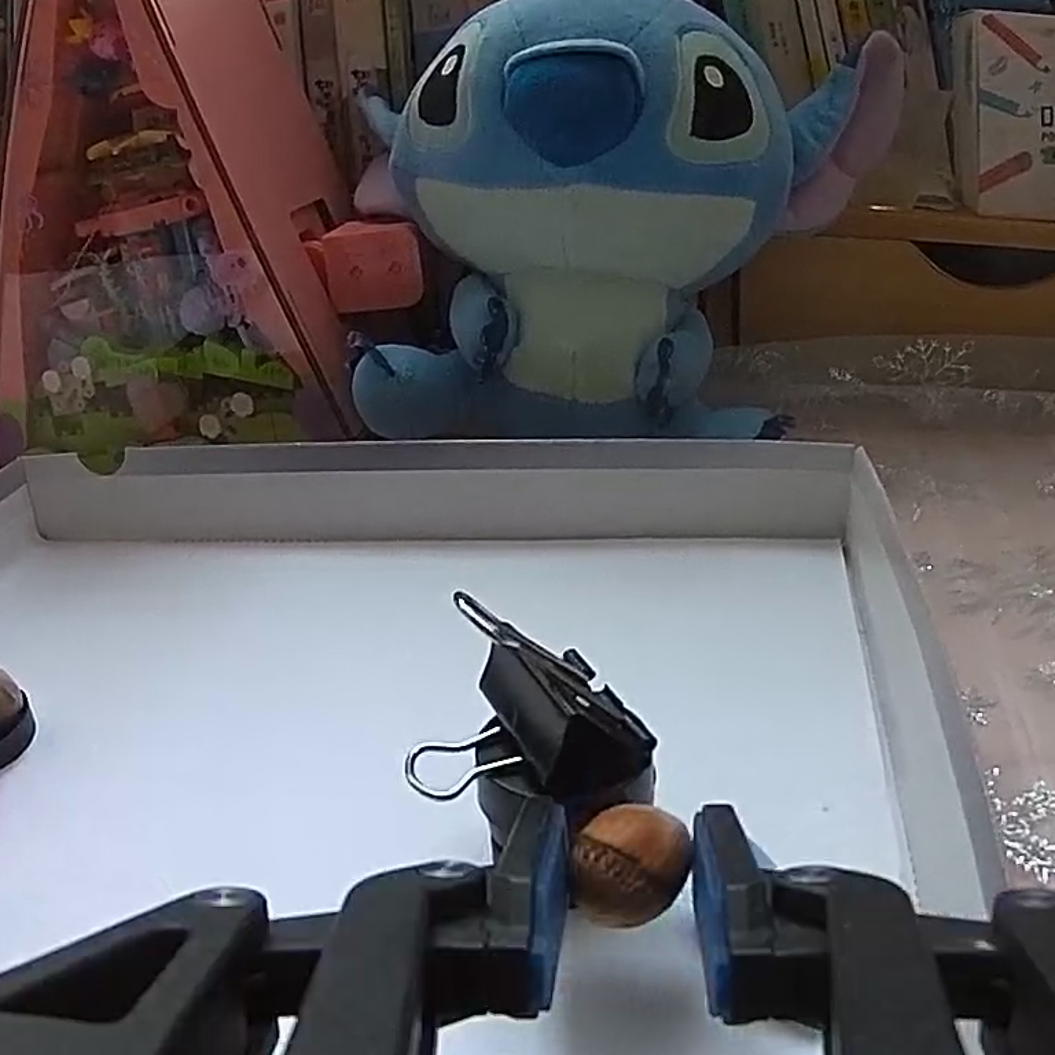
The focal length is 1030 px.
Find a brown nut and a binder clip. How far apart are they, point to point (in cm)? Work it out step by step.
Brown nut: pixel (629, 866), depth: about 12.8 cm
Binder clip: pixel (565, 728), depth: about 17.5 cm
Gap across the image: about 1.6 cm
Depth gap = 17.5 - 12.8 = 4.7 cm
Straight-line distance = sqrt(gap across the image^2 + depth gap^2) = sqrt(1.6^2 + 4.7^2) = 5.0 cm
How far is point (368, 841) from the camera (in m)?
0.207
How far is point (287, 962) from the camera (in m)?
0.081
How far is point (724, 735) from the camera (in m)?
0.237
